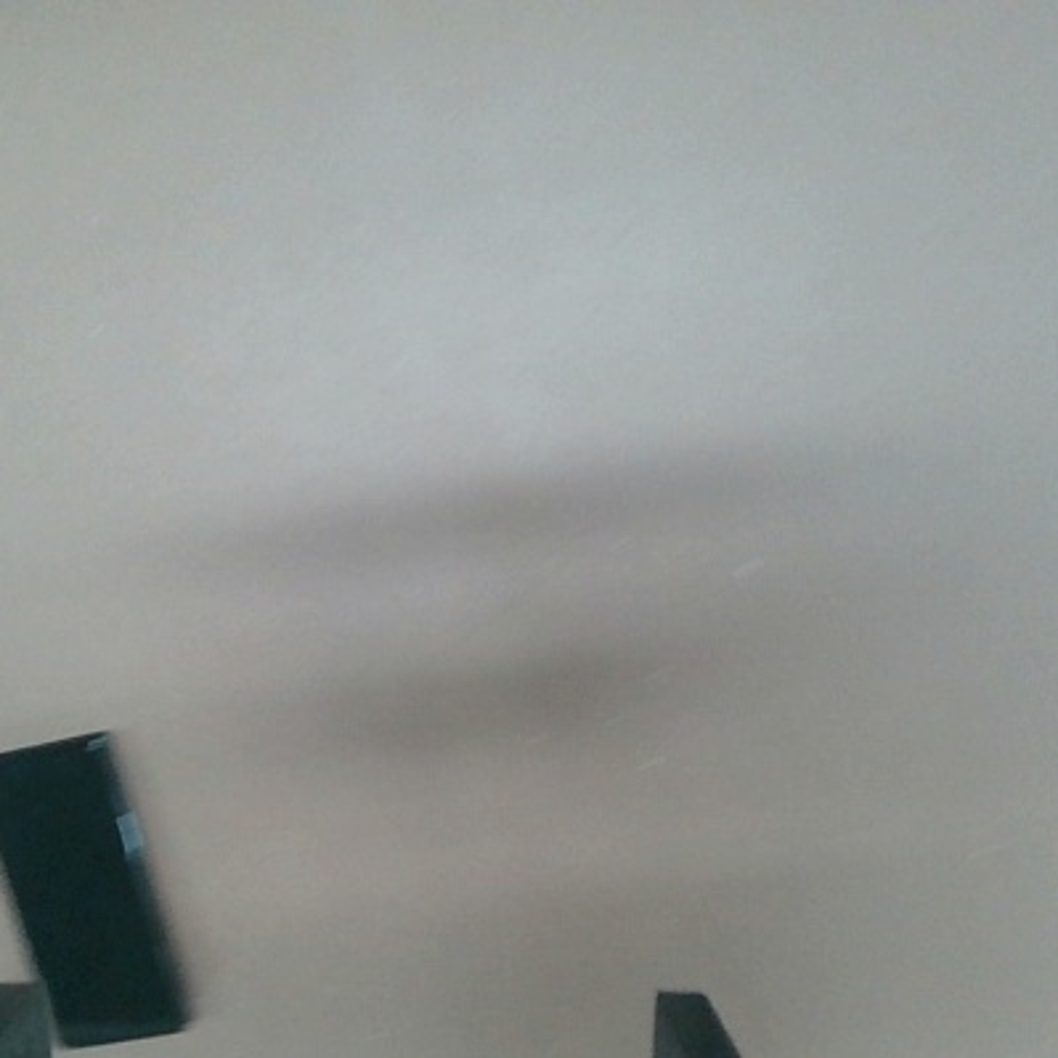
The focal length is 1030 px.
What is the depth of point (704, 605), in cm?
46.4
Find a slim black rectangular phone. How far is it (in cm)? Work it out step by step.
Location: (80, 886)
Opposite edges: (36, 746), (133, 1038)
Span in the image = √((133 − 36)² + (1038 − 746)²) = 308 px
Physical span ≈ 16.0 cm
Depth = focal length × physical span / span in the image = 1030 × 16.0 / 308 = 53.5 cm
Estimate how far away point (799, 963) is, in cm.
49.9
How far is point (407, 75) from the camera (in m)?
0.42
